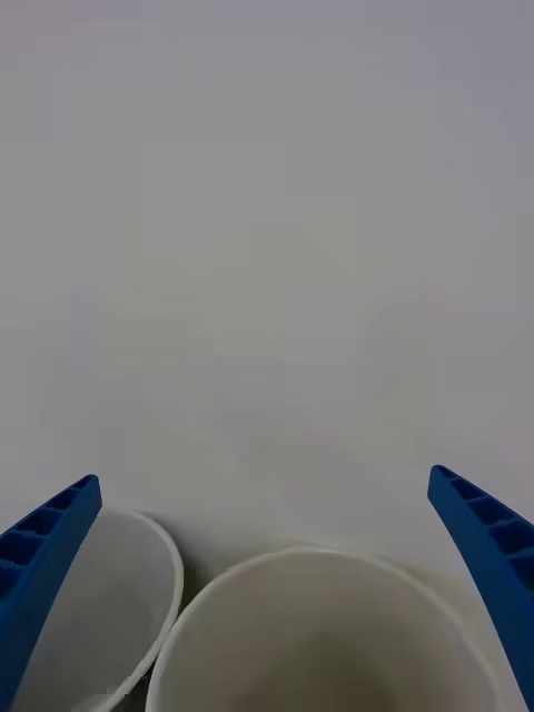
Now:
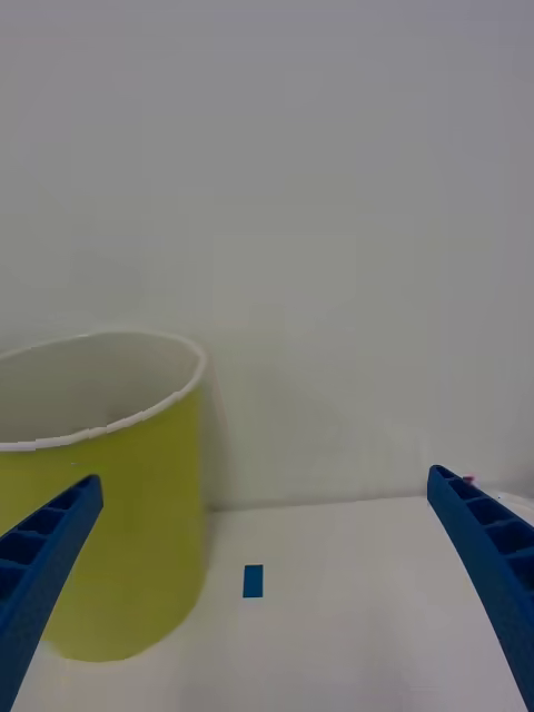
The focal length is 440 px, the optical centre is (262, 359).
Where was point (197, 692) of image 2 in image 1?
out of view
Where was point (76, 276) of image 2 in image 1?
[316, 489]
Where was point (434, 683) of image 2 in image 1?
out of view
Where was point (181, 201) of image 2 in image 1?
[482, 438]
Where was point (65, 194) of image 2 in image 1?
[323, 403]
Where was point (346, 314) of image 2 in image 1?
out of view
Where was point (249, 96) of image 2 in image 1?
out of view
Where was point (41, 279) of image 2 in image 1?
[274, 483]
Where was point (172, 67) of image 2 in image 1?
[515, 273]
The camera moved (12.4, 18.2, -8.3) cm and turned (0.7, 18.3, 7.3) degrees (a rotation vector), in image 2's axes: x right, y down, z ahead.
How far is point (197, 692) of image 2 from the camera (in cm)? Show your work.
In image 1: out of view, so can't triangulate
Depth by eye ≈ 33.2 cm
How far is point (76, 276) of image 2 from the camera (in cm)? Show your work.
In image 1: (316, 489)
Lens distortion: small
With the camera's turn undone = (316, 489) rotated by (-0.7, -18.3, -7.3) degrees = (191, 497)
Disparity in y = 497 - 276 = 221 px
Pixels from centre = 497 - 359 = 138 px
Depth = (focal length · move down - pixels from centre · move ahead) / disparity = (440 · 18.2 - 138 · (-8.3)) / 221 = (8008 - (-1145.4)) / 221 = 9153.4 / 221 = 41.4 cm
